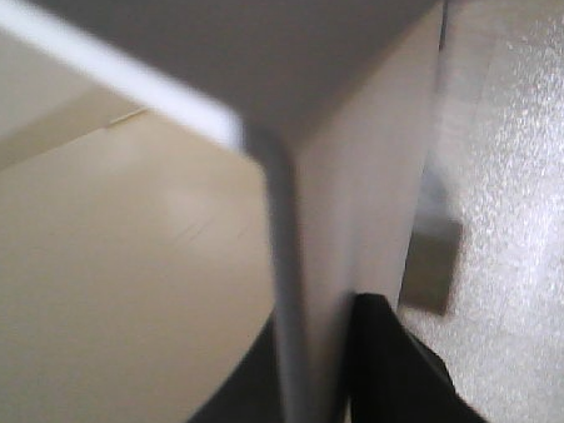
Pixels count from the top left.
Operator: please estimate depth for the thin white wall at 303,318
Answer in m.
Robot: The camera sees the thin white wall at 303,318 at a depth of 0.101 meters.
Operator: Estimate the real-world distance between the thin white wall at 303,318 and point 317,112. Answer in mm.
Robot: The distance separating the thin white wall at 303,318 and point 317,112 is roughly 44 millimeters.
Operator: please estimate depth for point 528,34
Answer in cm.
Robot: In this image, the depth of point 528,34 is roughly 69.5 centimeters.
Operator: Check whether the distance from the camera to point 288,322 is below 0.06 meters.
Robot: No.
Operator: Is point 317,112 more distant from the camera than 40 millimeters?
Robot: Yes.
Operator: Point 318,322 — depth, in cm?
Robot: From the lens, point 318,322 is about 10.2 centimeters away.
